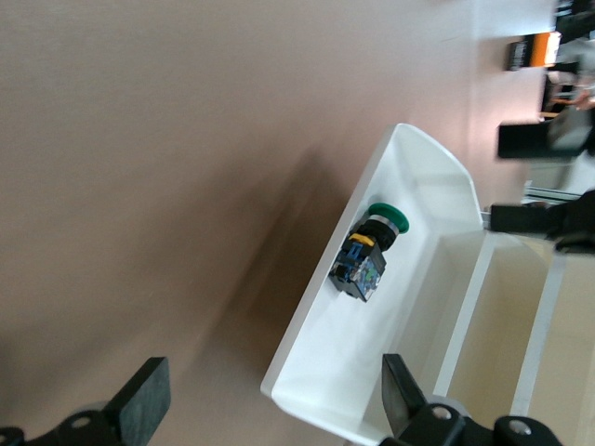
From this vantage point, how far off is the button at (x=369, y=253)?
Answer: About 29.0 cm.
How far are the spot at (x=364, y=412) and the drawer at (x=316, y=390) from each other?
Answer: About 8.0 cm, straight-line.
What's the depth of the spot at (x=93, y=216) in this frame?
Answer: About 21.7 cm from the camera.
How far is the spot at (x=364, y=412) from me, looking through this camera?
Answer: 37.7 cm or so.
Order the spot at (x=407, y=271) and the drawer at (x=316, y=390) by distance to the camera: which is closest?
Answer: The drawer at (x=316, y=390), I think.
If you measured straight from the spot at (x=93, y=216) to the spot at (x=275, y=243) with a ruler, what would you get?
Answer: Roughly 17.0 cm.
